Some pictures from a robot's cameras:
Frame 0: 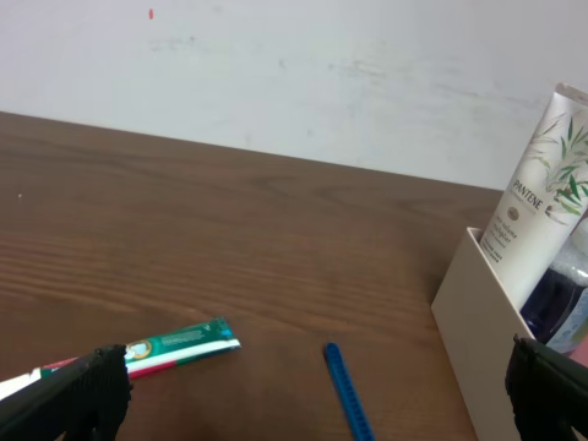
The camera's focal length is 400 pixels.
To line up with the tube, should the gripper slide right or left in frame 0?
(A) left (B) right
B

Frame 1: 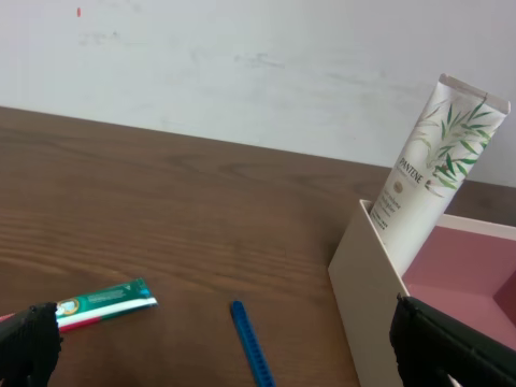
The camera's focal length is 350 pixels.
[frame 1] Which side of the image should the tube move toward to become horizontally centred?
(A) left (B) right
A

